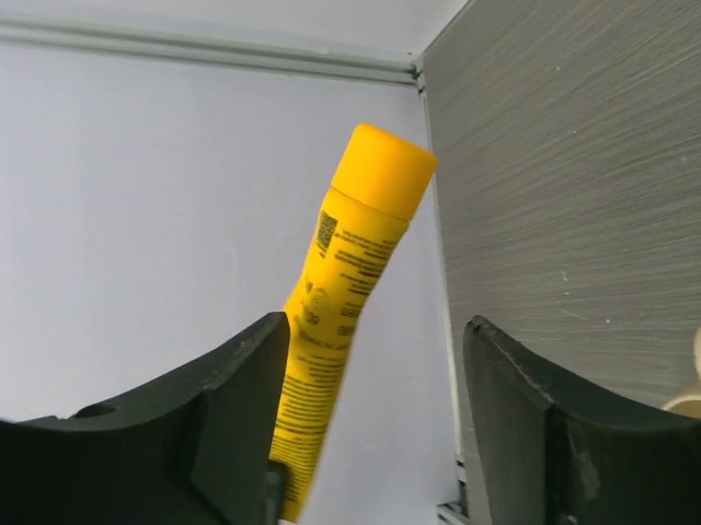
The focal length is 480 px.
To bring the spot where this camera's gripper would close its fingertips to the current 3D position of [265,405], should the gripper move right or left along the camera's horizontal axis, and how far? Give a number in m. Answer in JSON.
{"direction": "left", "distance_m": 0.030}

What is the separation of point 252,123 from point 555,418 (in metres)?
0.723

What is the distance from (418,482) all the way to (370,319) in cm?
27.5

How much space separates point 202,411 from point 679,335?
40.0 cm

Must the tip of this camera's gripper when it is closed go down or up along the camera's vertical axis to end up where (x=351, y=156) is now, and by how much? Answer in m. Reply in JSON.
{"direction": "up", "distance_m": 0.051}

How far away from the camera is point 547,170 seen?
0.494 meters

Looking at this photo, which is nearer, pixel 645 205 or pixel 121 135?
pixel 645 205

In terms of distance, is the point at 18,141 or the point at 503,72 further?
the point at 18,141

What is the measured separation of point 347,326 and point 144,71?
0.674m

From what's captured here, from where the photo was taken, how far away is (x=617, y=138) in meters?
0.408

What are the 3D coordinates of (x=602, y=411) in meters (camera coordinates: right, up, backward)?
(0.039, -0.023, -0.070)

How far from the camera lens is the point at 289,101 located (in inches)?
29.78

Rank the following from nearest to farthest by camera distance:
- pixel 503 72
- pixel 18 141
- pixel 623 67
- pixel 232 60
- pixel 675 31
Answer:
pixel 675 31
pixel 623 67
pixel 503 72
pixel 18 141
pixel 232 60

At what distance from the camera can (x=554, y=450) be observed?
75 millimetres

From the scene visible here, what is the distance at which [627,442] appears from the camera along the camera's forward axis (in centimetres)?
5.2

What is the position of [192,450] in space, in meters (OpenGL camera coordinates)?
(-0.027, -0.032, -0.082)

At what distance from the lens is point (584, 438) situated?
63 millimetres

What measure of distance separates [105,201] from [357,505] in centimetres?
56.7

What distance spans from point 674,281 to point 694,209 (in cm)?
5.9

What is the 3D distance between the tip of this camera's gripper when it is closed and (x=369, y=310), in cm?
60.8

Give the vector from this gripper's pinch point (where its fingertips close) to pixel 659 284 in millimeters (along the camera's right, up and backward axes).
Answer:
(250, 1, -225)

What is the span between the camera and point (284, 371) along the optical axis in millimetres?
150

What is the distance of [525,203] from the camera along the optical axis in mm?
529

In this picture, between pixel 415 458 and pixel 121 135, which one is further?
pixel 415 458

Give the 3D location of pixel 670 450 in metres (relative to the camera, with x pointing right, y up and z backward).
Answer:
(0.032, -0.019, -0.044)

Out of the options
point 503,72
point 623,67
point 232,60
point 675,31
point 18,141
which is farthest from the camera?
point 232,60

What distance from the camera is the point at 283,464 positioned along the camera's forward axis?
17.1cm
